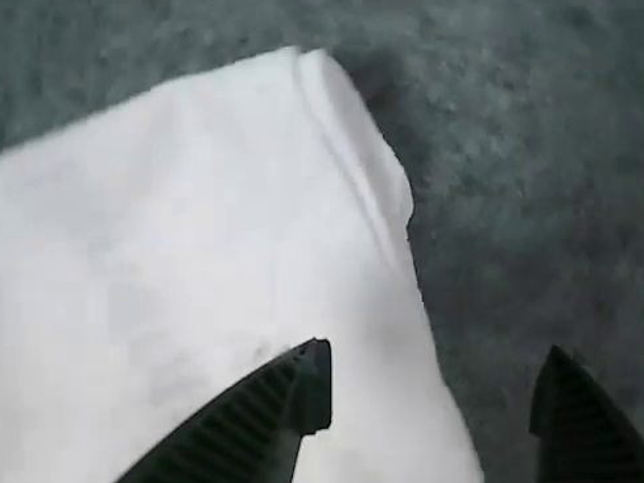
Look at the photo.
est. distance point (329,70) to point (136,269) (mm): 81
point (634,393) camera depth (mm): 189
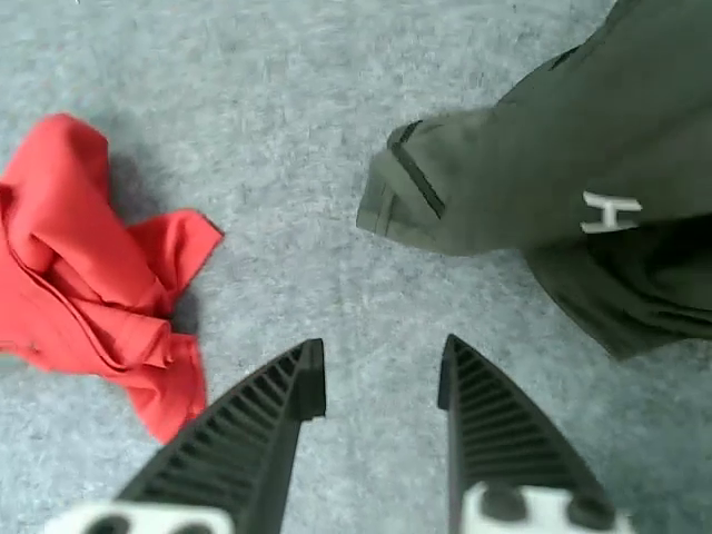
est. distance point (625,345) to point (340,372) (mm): 149
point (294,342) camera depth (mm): 295
